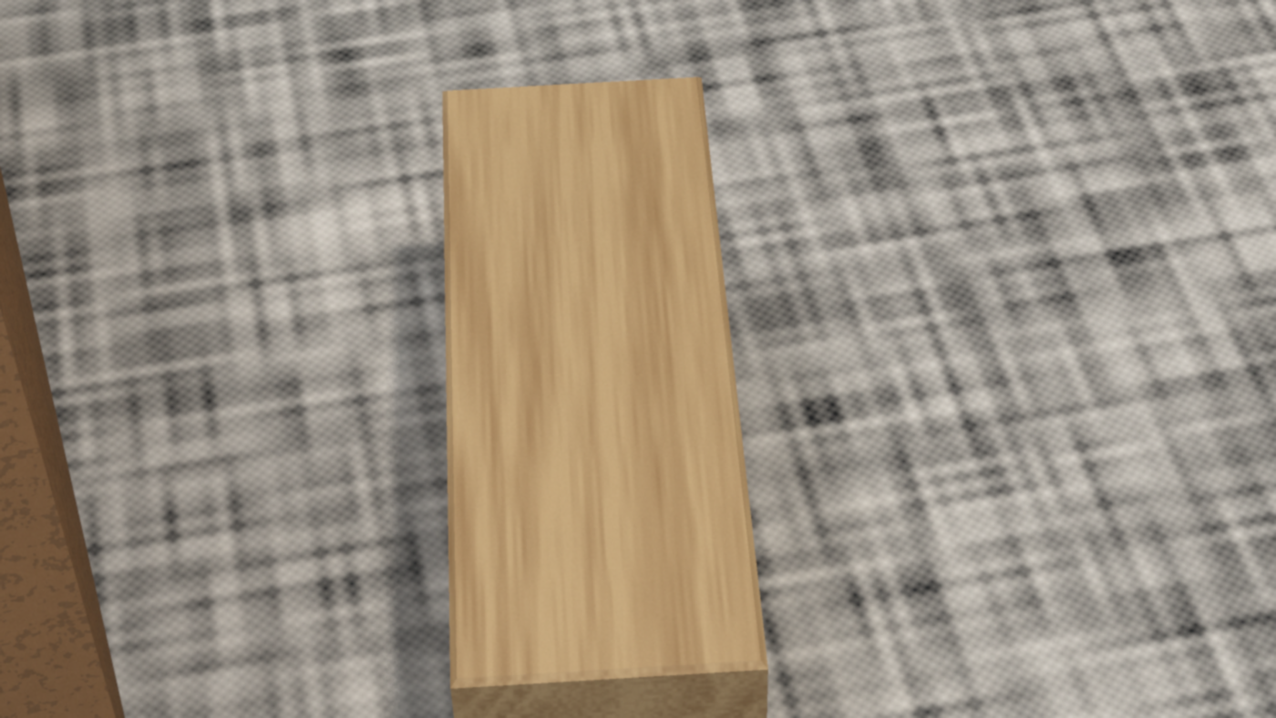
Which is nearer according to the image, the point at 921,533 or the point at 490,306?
the point at 490,306

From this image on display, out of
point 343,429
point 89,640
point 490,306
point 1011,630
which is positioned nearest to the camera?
point 89,640

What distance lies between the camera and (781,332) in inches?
25.38

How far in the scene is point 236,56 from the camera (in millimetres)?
717

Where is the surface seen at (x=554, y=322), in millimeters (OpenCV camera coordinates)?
(-17, -7, 540)

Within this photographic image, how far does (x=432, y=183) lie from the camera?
2.239ft

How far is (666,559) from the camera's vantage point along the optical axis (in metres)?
0.50

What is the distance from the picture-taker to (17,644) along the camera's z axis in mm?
475

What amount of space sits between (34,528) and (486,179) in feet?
0.49

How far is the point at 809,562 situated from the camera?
1.958 feet

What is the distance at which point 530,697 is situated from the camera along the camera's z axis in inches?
19.06

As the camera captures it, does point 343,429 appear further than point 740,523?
Yes

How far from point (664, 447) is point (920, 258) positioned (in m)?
0.16

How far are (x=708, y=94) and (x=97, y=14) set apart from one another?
169 mm

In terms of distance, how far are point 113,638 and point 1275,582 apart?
25.4 centimetres

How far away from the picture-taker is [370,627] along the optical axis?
58.7cm

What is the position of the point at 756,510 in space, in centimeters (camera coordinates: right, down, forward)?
(2.7, 3.4, 60.7)
